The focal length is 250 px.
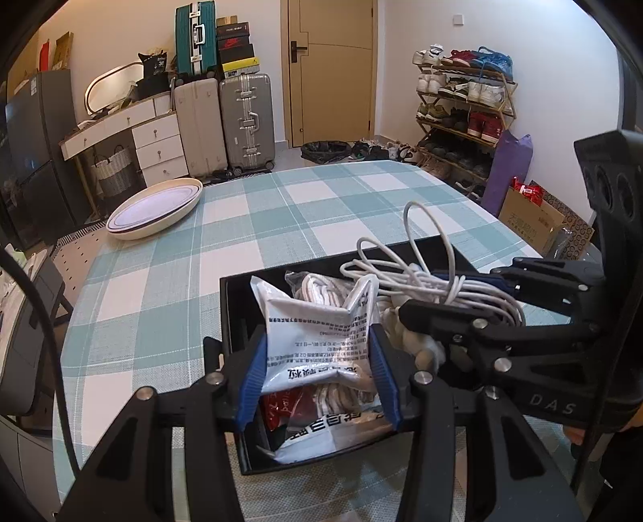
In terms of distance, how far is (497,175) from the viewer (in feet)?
3.23

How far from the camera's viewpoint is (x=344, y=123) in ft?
7.03

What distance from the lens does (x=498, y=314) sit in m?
0.11

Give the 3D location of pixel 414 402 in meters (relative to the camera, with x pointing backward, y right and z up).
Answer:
(-0.069, 0.032, -0.045)

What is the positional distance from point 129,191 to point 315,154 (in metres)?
1.43

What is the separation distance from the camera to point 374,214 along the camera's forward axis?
353 mm

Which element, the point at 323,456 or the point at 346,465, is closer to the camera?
the point at 323,456

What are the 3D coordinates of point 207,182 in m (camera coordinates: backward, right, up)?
(-1.563, -0.811, 0.611)

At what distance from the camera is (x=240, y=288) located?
0.15 meters

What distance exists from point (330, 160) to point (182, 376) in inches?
43.17

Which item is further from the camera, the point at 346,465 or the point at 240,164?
the point at 240,164

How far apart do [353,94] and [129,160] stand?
2.06 m

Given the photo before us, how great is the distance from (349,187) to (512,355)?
392 mm

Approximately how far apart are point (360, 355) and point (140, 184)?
205.1 centimetres

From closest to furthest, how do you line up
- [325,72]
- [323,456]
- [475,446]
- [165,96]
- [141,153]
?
1. [475,446]
2. [323,456]
3. [165,96]
4. [141,153]
5. [325,72]

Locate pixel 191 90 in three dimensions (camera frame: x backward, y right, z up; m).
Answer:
(-1.111, -0.823, 1.132)

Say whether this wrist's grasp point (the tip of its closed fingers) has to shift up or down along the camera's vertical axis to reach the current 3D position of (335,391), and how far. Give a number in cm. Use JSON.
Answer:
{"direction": "down", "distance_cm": 3.0}

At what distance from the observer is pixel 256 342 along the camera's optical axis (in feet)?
0.33

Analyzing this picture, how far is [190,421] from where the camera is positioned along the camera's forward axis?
0.06 metres

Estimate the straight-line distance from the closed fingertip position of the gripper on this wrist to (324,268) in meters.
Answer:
0.05

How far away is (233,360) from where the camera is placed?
8.8cm

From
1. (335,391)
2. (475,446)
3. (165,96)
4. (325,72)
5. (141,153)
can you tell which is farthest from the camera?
(325,72)

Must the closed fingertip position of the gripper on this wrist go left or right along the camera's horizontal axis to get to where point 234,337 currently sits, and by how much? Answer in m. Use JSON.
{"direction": "left", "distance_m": 0.049}

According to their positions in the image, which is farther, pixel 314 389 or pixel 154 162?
pixel 154 162

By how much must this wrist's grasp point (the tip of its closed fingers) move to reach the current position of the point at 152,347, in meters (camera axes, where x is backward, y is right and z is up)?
(-0.054, -0.158, -0.040)

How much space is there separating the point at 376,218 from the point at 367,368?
0.878 feet

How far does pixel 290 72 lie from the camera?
162.5cm
